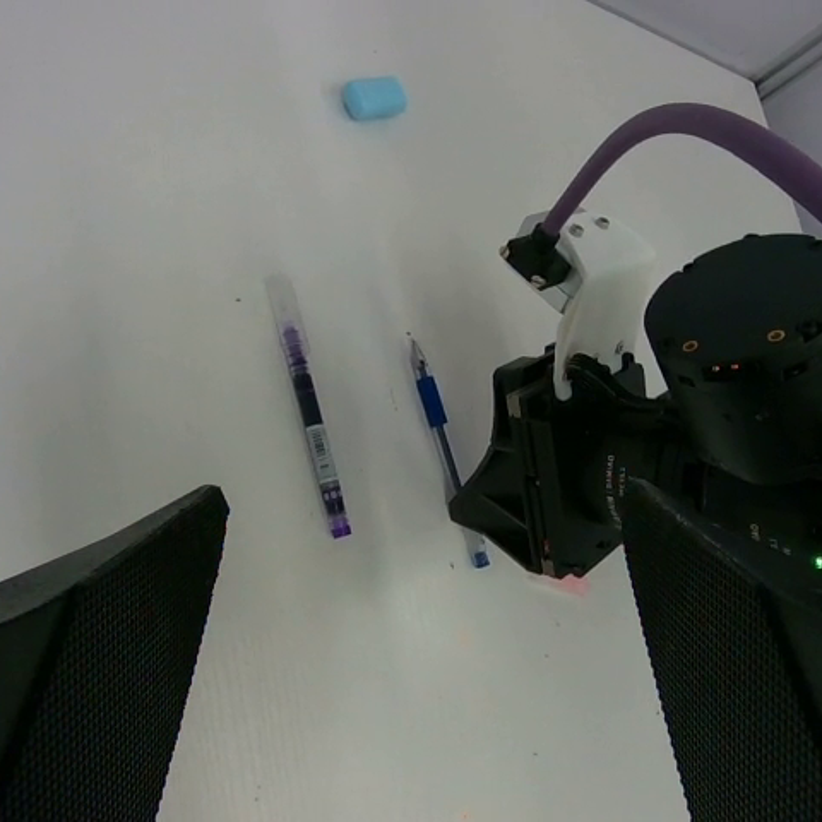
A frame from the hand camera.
### To separate the blue pen at pixel column 425, row 384 from the purple-ended pen at pixel column 281, row 291 by inserting the gripper between them, on which side of the blue pen at pixel column 425, row 384 does it enter in the image, left or right?
left

### To tow the blue pen at pixel column 425, row 384 over to the purple-ended pen at pixel column 281, row 291, which way should the robot drag it, left or right?
left

